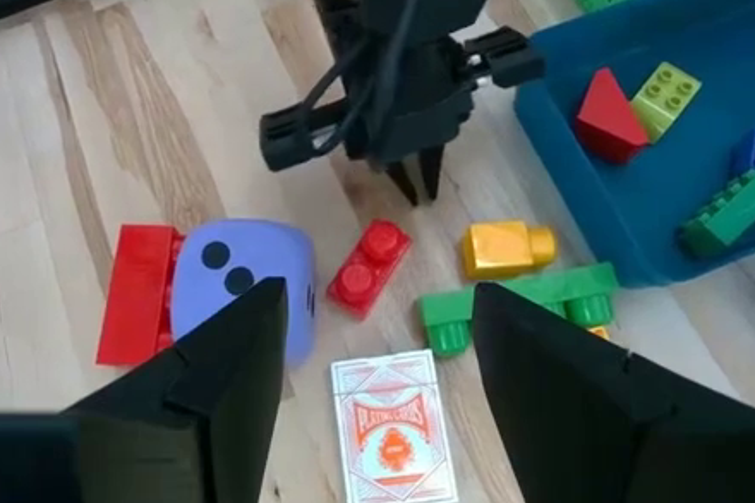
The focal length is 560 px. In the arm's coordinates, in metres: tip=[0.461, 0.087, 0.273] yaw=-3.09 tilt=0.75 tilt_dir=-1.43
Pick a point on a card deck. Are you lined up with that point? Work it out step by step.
Card deck: pixel (390, 428)
Going straight down, the gripper lands at: (378, 393)
Offset right in the picture ≈ 0.007 m
Offset up in the picture ≈ -0.020 m
Picture right, in the arm's axes = (cos(yaw), sin(yaw)) = (cos(-3.09), sin(-3.09)) = (-0.999, -0.052)
Picture up, in the arm's axes = (-sin(yaw), cos(yaw)) = (0.052, -0.999)
Move = offset right · picture right + offset up · picture up = 0.007 · (-0.999, -0.052) + (-0.020) · (0.052, -0.999) = (-0.008, 0.020) m
Goal = tip + move = (0.461, 0.087) + (-0.008, 0.020) = (0.453, 0.107) m
Length of the move = √((-0.008)² + 0.020²) = 0.022 m
Lined up (within 0.02 m)? 0.022 ≥ 0.02, so no
